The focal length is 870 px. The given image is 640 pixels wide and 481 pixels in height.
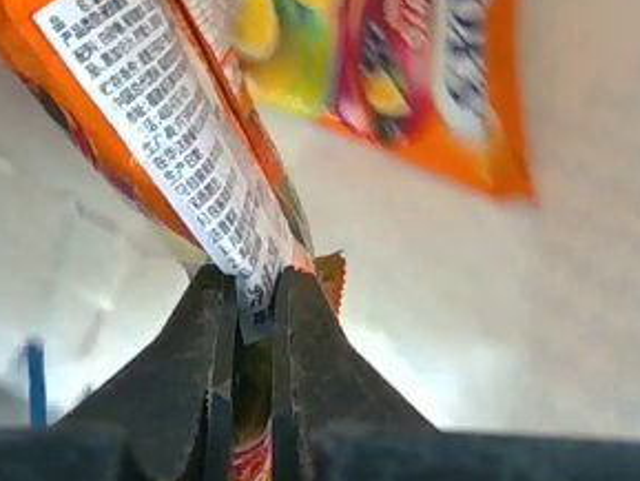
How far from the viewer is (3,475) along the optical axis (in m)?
0.03

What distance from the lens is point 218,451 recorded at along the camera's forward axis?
81mm

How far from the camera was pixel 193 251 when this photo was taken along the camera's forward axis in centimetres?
13.5

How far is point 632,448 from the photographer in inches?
1.42

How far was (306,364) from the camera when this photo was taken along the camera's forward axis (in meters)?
0.10

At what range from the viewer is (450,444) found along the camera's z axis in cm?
3.6

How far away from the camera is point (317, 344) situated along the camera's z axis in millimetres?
108
